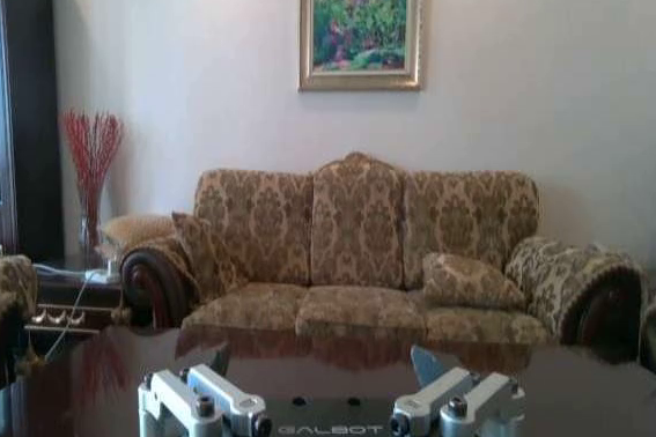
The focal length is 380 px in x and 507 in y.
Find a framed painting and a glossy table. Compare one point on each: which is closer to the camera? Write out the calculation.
Framed painting: pixel (360, 20), depth ≈ 251.0 cm
Glossy table: pixel (42, 412), depth ≈ 85.4 cm
Comparison: 85.4 < 251.0
Closer: glossy table
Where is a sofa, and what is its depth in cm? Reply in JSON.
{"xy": [363, 249], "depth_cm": 224.7}
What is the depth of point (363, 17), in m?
2.506
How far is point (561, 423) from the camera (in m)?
0.824
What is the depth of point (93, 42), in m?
2.763
